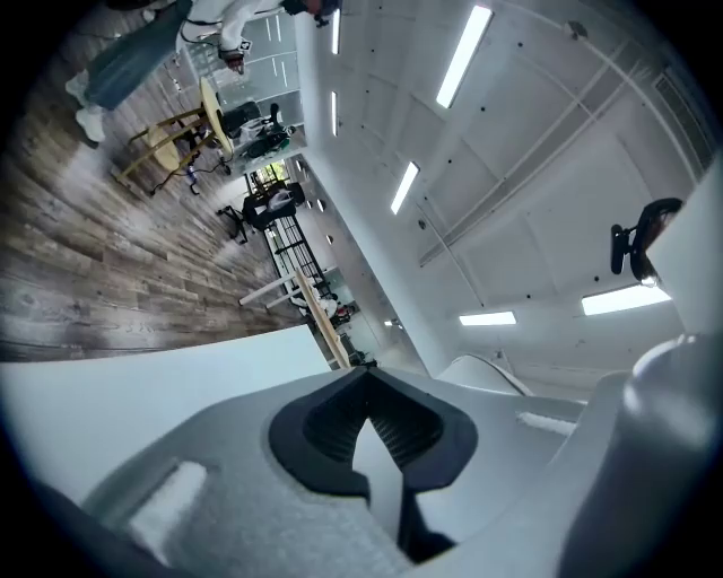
Checking the point at (429, 331) against the point at (443, 171), the one with less depth is the point at (443, 171).
The estimated depth of the point at (440, 282) from the camera is 3.8 metres.
Measured point to point, the point at (460, 341) and the point at (429, 331) are 0.8 metres apart.
distance from the point at (440, 282) to the point at (394, 200) is roughly 2.1 metres
